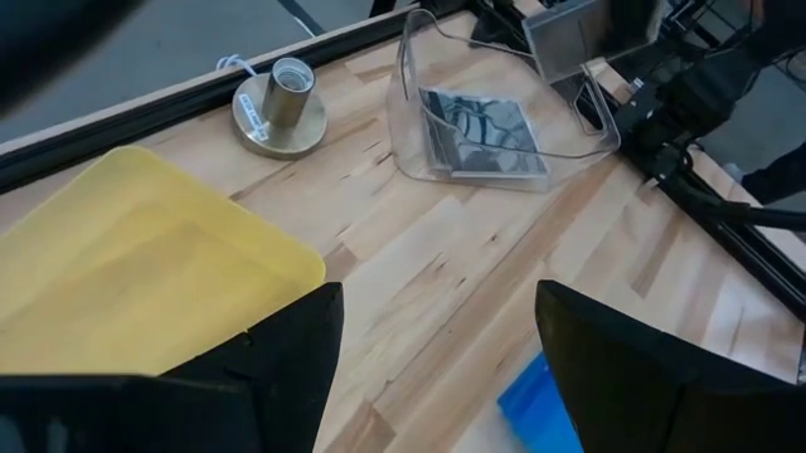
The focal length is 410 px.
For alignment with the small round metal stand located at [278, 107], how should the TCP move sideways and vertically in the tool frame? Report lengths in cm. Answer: 13.2 cm to the left; 3.3 cm up.
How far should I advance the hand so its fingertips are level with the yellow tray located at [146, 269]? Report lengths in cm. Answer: About 20.3 cm.
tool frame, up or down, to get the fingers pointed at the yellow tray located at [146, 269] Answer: Down.
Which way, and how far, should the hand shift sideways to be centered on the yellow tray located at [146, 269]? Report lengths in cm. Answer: 22.3 cm to the left.
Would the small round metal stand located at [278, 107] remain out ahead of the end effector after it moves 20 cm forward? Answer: Yep.
